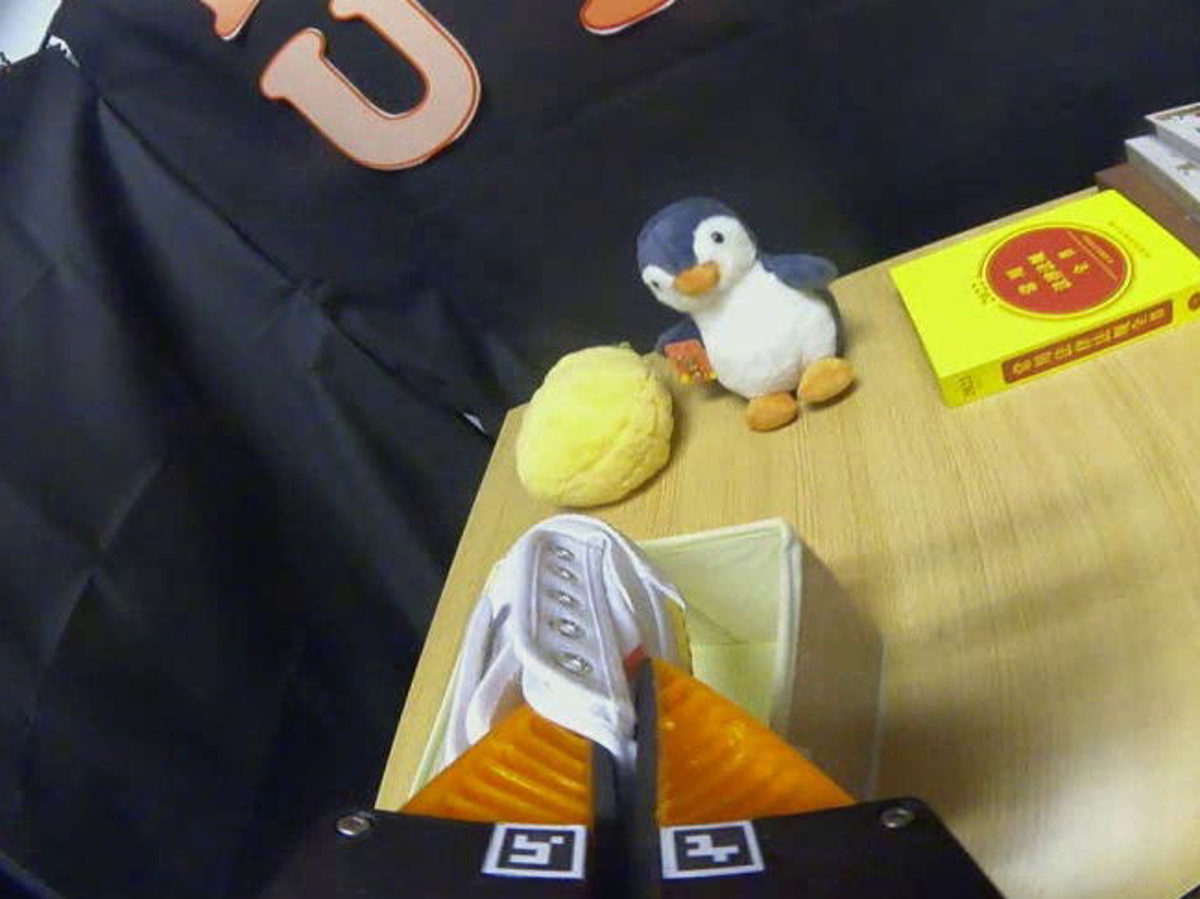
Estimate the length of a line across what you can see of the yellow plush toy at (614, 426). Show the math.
Physical span ≈ 13.7 cm
Endpoints: (521, 426), (672, 426)
Span in pixels = 672 − 521 = 151 px
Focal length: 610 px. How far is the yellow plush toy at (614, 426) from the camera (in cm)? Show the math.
Depth = focal length × physical span / span in pixels = 610 × 13.7 / 151 = 55.3 cm
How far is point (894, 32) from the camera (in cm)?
44.5
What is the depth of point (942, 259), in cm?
49.0
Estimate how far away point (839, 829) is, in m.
0.062
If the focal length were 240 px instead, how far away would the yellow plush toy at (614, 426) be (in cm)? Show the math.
Depth = focal length × physical span / span in pixels = 240 × 13.7 / 151 = 21.8 cm
